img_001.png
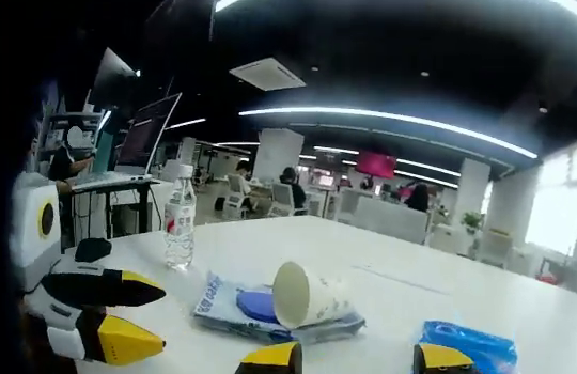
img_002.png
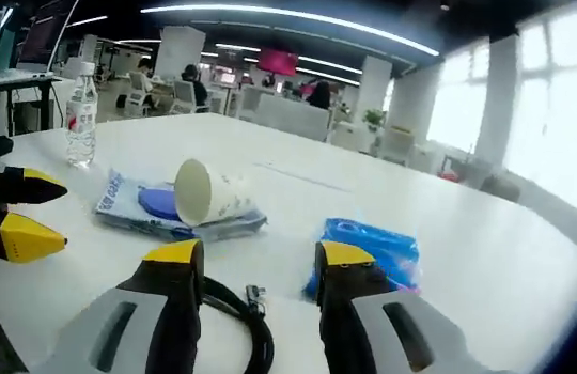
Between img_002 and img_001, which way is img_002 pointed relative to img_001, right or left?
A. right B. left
A.
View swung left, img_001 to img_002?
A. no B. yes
A.
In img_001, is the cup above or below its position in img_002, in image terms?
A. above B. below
B.
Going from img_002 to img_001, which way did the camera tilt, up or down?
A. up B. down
A.
